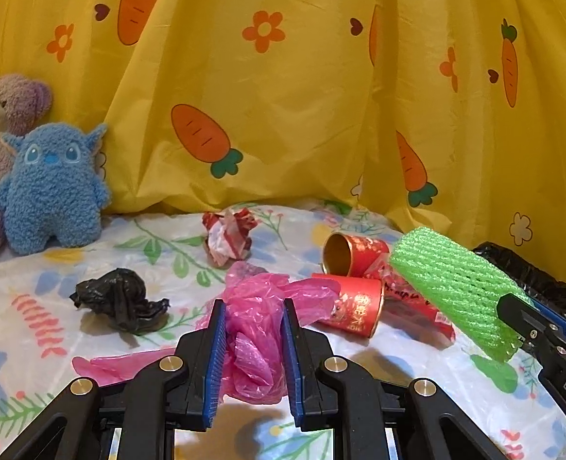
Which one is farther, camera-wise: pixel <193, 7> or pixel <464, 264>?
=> pixel <193, 7>
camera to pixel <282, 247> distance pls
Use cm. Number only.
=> 47.3
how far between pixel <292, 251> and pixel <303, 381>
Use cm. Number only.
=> 40.1
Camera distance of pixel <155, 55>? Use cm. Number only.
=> 34.1
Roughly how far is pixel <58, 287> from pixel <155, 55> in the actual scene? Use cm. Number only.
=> 34.4
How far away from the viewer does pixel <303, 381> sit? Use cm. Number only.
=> 7.0
